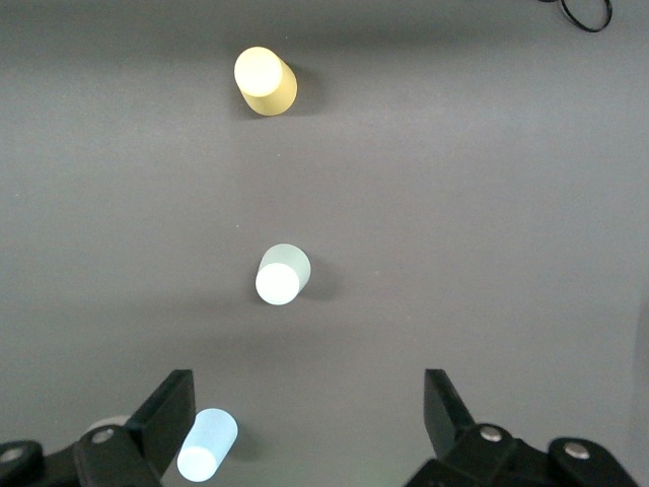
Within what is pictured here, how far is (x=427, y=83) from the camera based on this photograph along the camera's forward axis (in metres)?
0.539

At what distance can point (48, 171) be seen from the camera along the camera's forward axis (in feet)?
1.880

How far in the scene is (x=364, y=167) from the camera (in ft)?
1.840

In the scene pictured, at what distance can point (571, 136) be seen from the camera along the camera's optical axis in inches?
21.49

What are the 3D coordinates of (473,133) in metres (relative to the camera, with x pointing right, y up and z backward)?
(0.205, 0.157, -0.549)

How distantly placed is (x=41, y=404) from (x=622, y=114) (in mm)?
991

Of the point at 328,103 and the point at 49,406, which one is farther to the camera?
the point at 49,406

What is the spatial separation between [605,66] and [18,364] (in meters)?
0.986

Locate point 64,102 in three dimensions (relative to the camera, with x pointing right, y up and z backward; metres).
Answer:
(-0.376, 0.203, -0.555)

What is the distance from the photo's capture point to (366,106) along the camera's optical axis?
0.546m

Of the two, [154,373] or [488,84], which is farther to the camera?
[154,373]

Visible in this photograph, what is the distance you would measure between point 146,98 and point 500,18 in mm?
499

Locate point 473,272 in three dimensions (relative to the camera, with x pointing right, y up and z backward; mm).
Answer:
(217, -41, -584)

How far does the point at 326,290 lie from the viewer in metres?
0.595

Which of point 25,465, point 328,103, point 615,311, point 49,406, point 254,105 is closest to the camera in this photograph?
point 25,465

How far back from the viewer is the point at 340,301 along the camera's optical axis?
597 millimetres

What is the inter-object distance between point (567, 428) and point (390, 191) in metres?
0.479

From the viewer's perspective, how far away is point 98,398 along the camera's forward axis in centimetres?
63.6

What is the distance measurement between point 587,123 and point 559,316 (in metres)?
0.283

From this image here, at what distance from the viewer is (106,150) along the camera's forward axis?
565 mm

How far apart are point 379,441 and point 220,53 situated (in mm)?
639

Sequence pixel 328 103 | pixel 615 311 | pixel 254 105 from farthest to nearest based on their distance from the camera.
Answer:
pixel 615 311, pixel 328 103, pixel 254 105
